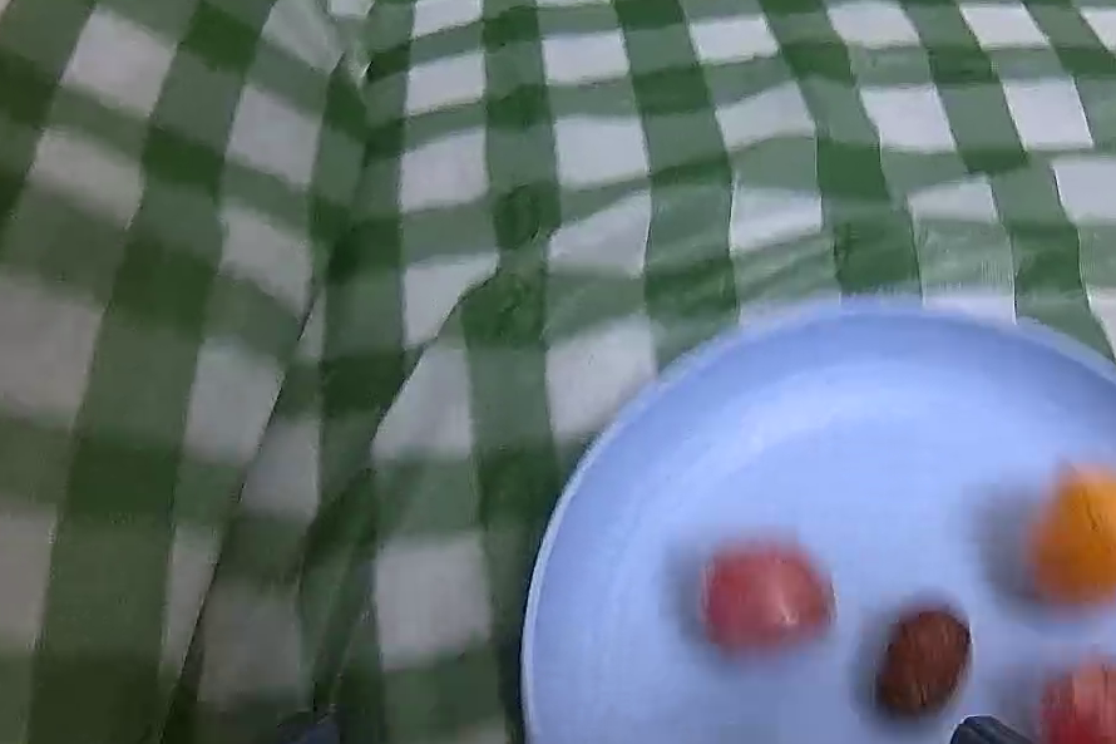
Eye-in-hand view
In the picture, is moving to the dark red date from the centre a move away from or towards the right edge?
towards
Turning the picture 90 degrees clockwise into portrait, which half would hold the dark red date, the bottom or top?
bottom
